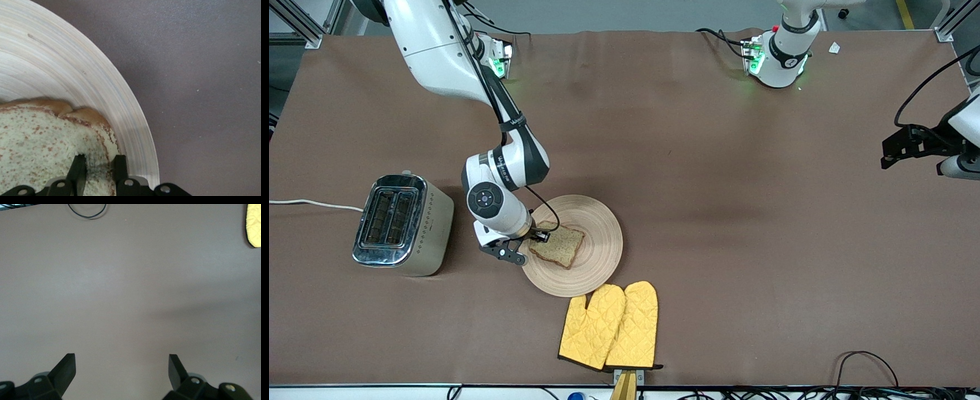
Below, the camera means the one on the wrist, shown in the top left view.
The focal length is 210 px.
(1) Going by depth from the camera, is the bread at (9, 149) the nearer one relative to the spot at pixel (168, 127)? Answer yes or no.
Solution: yes
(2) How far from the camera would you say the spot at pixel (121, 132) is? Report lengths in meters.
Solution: approximately 0.156 m
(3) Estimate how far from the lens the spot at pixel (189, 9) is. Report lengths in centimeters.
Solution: approximately 17.5 cm
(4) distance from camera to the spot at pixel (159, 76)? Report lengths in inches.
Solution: approximately 7.2 in
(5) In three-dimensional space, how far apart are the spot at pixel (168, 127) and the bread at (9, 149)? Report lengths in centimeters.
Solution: approximately 13.2 cm
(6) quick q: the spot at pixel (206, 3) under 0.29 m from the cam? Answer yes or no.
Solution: yes
